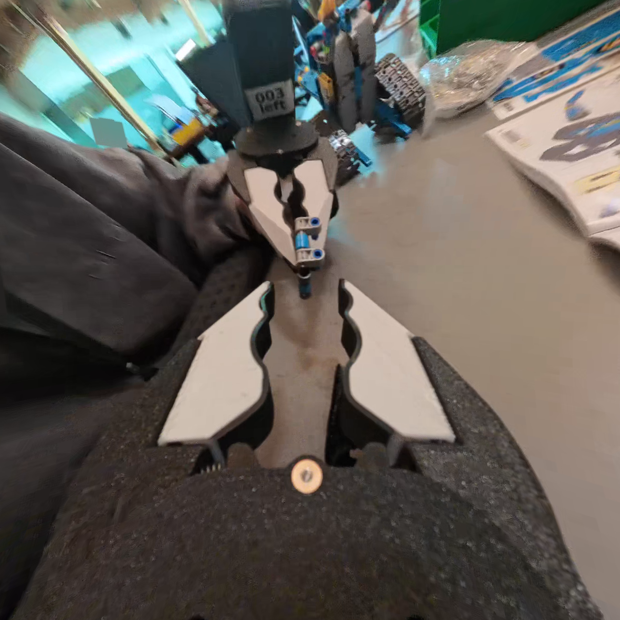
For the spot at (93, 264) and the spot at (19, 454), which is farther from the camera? the spot at (93, 264)
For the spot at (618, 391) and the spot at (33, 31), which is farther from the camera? the spot at (33, 31)
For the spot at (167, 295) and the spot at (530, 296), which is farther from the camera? the spot at (167, 295)
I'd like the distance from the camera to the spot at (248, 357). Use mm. roughly 85 millimeters
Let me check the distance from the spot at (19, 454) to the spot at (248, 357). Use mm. roughly 257 millimeters
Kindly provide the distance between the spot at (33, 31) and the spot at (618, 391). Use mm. roughly 7045 millimeters
